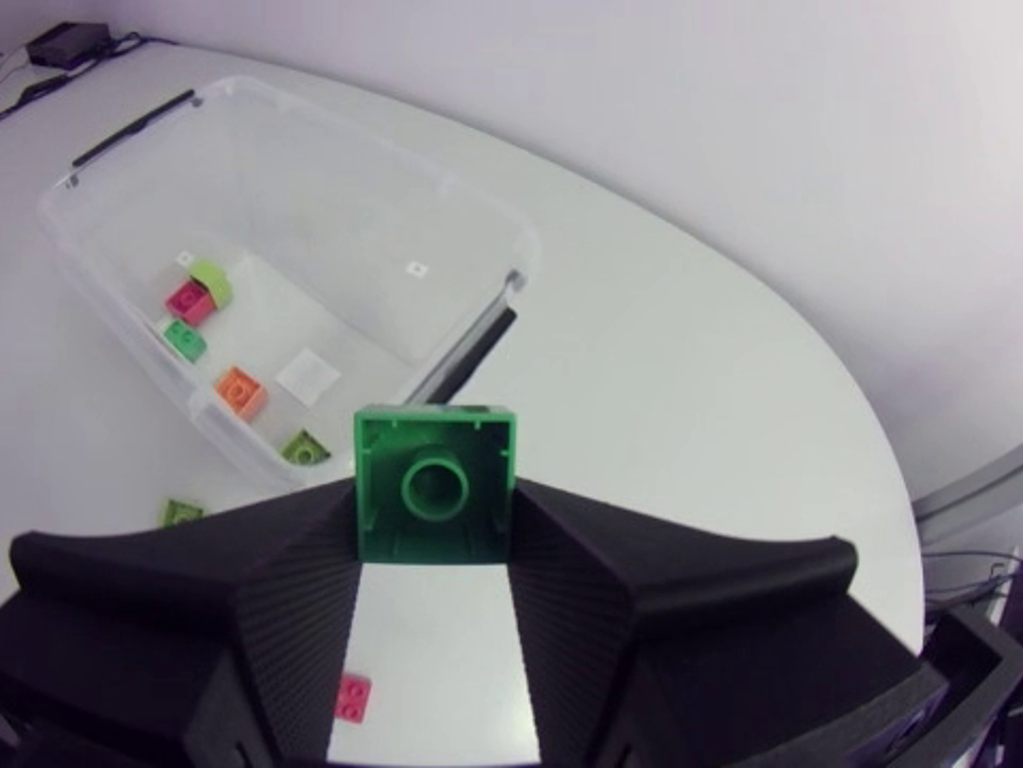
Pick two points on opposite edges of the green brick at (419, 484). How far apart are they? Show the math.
Physical size ≈ 3.1 cm
Edges: (356, 484), (514, 484)
Apparent size = 514 − 356 = 158 px
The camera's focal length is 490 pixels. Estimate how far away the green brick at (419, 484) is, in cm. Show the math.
Distance from the camera = focal length × physical size / apparent size = 490 × 3.1 / 158 = 9.6 cm
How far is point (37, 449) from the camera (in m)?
0.308
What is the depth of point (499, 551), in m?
0.094
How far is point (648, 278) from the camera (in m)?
0.503
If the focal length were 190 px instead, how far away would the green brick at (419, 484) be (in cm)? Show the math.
Distance from the camera = focal length × physical size / apparent size = 190 × 3.1 / 158 = 3.7 cm
